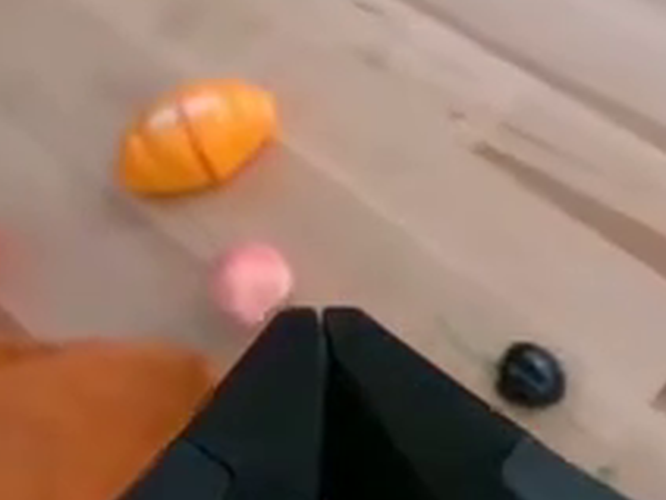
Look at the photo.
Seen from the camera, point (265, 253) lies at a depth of 0.405 meters.
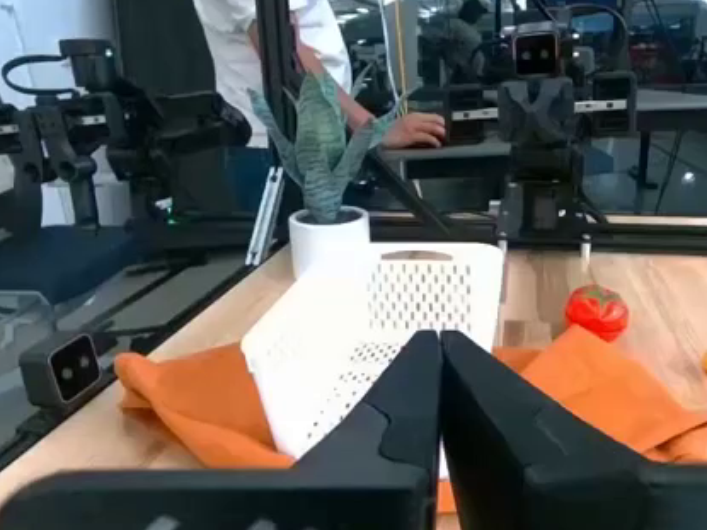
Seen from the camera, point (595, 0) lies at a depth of 1.193 meters.
